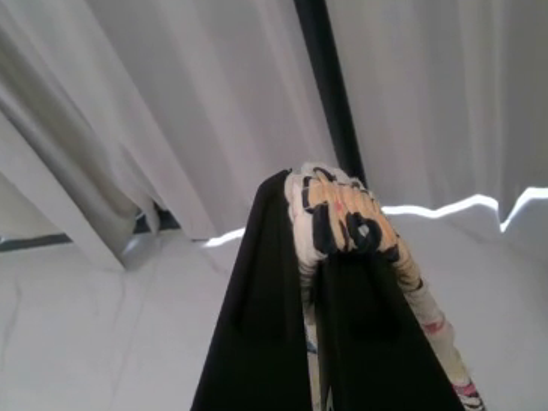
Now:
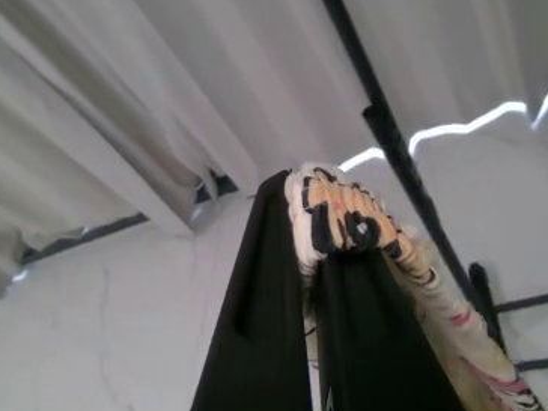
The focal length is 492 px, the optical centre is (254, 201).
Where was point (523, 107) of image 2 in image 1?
[494, 204]
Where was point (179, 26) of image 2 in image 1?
[144, 50]
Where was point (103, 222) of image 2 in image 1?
[23, 235]
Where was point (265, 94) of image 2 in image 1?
[228, 138]
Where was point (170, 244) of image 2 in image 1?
[96, 275]
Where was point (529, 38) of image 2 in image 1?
[516, 139]
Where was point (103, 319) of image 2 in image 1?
[3, 350]
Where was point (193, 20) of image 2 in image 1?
[160, 47]
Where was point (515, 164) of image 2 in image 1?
[478, 265]
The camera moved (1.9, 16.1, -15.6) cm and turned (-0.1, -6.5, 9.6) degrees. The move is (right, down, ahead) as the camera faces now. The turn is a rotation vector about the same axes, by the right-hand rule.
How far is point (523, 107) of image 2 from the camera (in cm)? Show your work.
Same point in image 1: (494, 204)
Lens distortion: small
With the camera's turn undone = (494, 204) rotated by (0.1, 6.5, -9.6) degrees = (564, 156)
Disparity in y = 156 - 107 = 49 px
Pixels from centre = 156 - 201 = -45 px
Depth = (focal length * move down - pixels from centre * move ahead) / disparity = (492 * 16.1 - (-45) * (-15.6)) / 49 = (7921.2 - 702) / 49 = 7219.2 / 49 = 147.3 cm
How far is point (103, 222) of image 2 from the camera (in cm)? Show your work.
Same point in image 1: (23, 235)
Lens distortion: small
With the camera's turn undone = (23, 235) rotated by (0.1, 6.5, -9.6) degrees = (96, 265)
Disparity in y = 265 - 222 = 43 px
Pixels from centre = 265 - 201 = 64 px
Depth = (focal length * move down - pixels from centre * move ahead) / disparity = (492 * 16.1 - 64 * (-15.6)) / 43 = (7921.2 - (-998.4)) / 43 = 8919.6 / 43 = 207.4 cm
